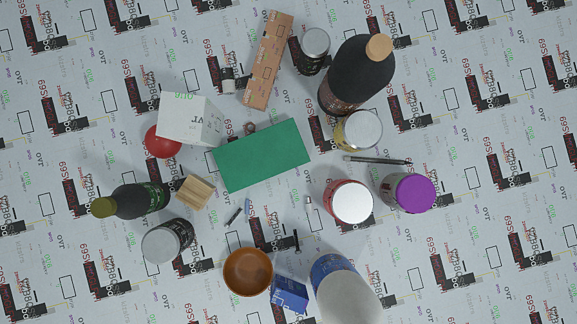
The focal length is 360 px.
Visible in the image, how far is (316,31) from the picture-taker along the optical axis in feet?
2.043

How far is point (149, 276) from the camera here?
73.7cm

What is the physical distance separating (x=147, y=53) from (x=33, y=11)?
243mm

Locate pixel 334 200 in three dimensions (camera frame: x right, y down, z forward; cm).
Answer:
(8.2, 6.8, 64.8)

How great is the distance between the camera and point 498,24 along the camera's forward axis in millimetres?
771

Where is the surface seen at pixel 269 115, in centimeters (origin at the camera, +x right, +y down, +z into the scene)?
(-3.9, -9.6, 75.1)

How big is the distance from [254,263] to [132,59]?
0.484m

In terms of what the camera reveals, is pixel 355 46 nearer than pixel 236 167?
Yes

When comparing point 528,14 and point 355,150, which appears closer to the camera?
point 355,150

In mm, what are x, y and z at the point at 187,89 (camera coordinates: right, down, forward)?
(-208, -150, 747)

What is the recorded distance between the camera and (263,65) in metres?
0.715

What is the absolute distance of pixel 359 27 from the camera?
76.1 centimetres

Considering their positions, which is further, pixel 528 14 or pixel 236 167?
pixel 528 14

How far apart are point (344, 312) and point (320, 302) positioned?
0.228 ft

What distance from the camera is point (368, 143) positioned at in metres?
0.646

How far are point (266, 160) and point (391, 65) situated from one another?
0.306 meters

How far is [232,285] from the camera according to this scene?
2.369 feet

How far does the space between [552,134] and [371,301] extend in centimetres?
57.7

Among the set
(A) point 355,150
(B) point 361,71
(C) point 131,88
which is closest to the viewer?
(B) point 361,71

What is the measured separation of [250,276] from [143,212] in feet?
0.842

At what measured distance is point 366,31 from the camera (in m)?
0.762

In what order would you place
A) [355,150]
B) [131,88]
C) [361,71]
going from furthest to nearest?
[131,88] > [355,150] > [361,71]

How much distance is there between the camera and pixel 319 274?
24.73 inches
